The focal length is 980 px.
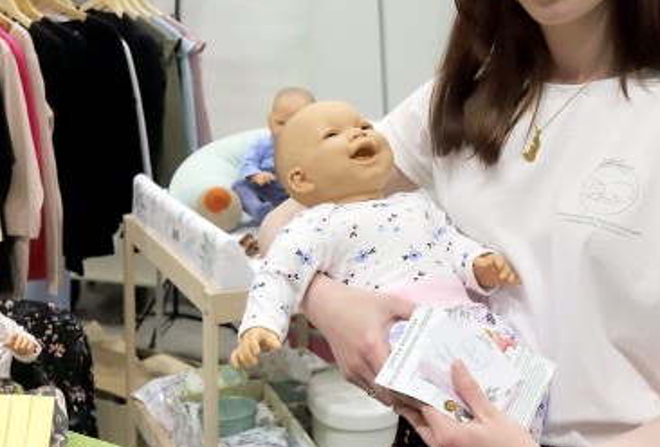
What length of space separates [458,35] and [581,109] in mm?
215

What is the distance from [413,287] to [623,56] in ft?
1.38

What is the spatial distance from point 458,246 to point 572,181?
188 millimetres

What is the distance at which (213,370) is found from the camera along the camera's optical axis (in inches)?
86.1

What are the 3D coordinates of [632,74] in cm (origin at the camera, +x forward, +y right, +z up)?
(113, 34, 17)

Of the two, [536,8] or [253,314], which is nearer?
[536,8]

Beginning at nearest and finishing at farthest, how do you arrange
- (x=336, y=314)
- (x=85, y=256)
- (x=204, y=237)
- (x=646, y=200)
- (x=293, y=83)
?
(x=646, y=200) → (x=336, y=314) → (x=204, y=237) → (x=85, y=256) → (x=293, y=83)

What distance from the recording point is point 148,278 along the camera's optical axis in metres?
3.80

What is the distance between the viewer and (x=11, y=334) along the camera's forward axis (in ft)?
5.02

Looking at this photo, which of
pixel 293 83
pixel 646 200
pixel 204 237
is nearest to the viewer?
pixel 646 200

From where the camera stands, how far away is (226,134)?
4.27 meters

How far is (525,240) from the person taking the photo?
3.78ft

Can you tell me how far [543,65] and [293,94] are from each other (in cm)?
177

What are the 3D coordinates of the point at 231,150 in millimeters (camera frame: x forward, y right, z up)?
(3011, -304, 226)

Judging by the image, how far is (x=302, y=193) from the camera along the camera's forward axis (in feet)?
5.01

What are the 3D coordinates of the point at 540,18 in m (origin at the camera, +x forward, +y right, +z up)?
(1.11, 0.24, 0.23)

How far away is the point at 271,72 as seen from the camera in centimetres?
410

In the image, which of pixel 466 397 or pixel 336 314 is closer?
pixel 466 397

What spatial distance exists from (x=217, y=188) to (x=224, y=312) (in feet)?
2.27

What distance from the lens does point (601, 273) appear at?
1.08 m

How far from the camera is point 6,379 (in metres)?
1.53

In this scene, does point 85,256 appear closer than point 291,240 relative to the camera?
No

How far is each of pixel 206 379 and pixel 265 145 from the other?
0.99 meters
